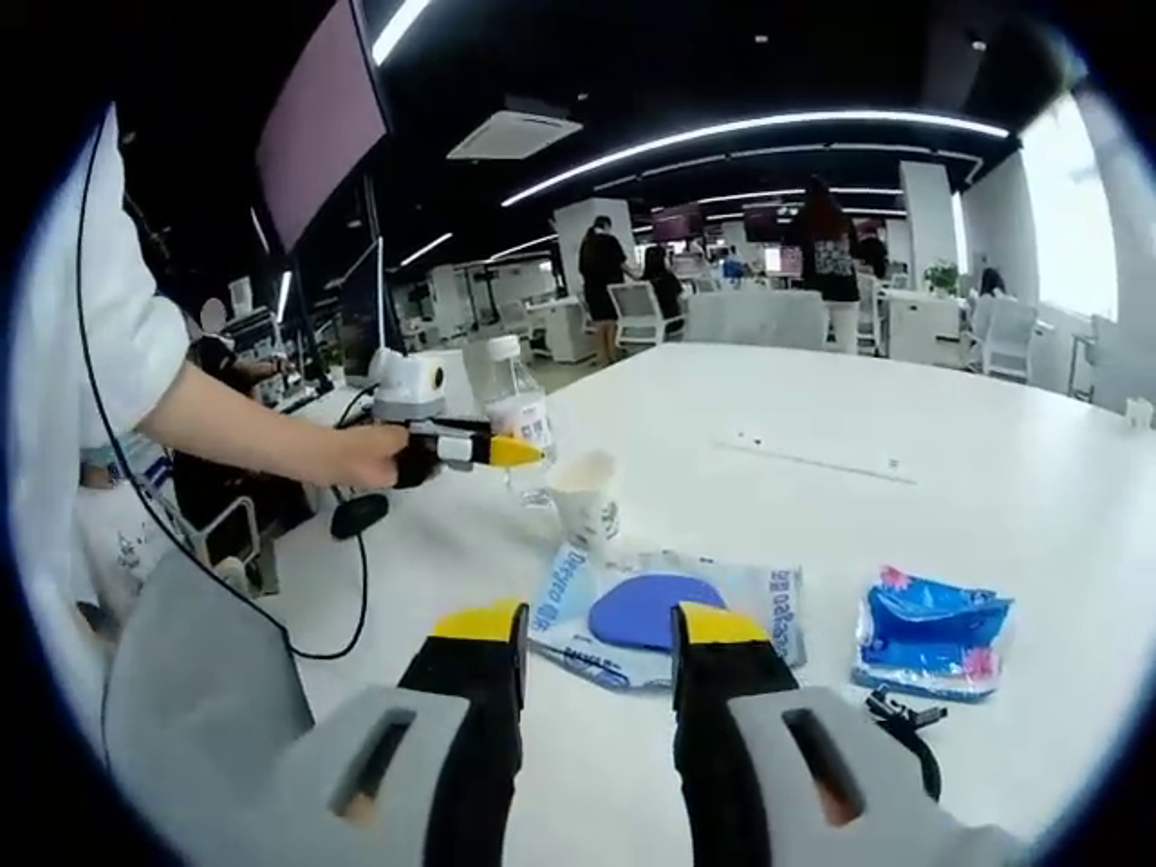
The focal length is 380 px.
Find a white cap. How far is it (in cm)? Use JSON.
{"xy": [503, 347], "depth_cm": 35.5}
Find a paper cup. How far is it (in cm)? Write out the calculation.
Location: (580, 483)
Opposite edges: (580, 456), (587, 548)
Apparent size = sqrt((587 - 580)^2 + (548 - 456)^2) = 92 px
Actual size: about 8.9 cm
Distance from the camera = focal length * actual size / apparent size = 380 * 8.9 / 92 = 36.8 cm
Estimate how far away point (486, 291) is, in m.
5.148
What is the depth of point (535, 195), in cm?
483.6
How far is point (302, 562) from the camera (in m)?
0.392
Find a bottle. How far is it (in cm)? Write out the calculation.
Location: (515, 398)
Opposite edges: (492, 426), (547, 416)
Apparent size = sqrt((547 - 492)^2 + (426 - 416)^2) = 56 px
Actual size: about 5.5 cm
Distance from the camera = focal length * actual size / apparent size = 380 * 5.5 / 56 = 37.3 cm
